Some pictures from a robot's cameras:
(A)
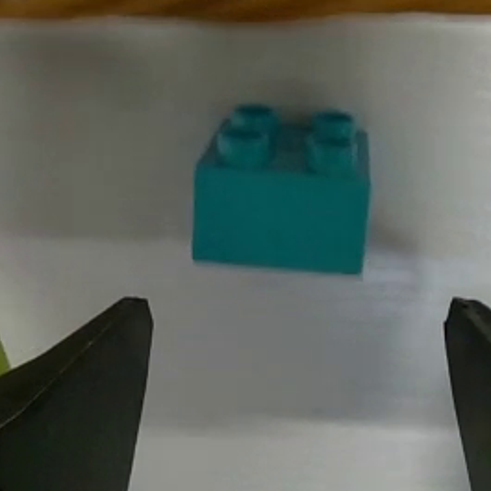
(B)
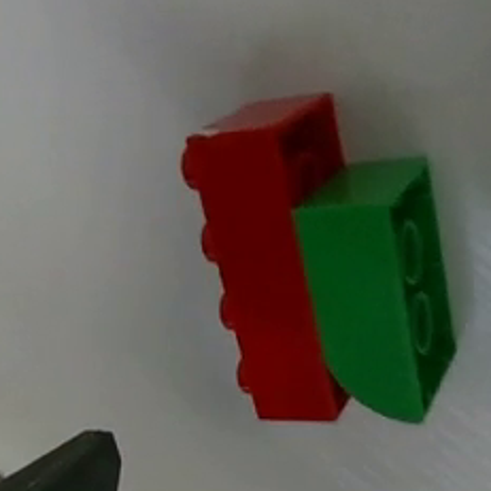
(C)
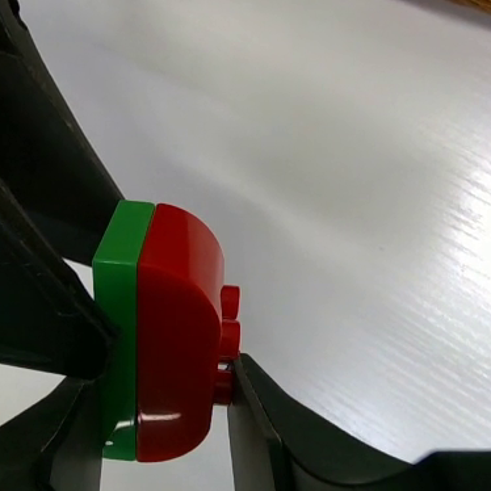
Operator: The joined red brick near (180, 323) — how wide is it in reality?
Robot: Around 0.025 m across.
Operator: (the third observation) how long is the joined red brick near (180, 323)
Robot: 0.061 m end to end.
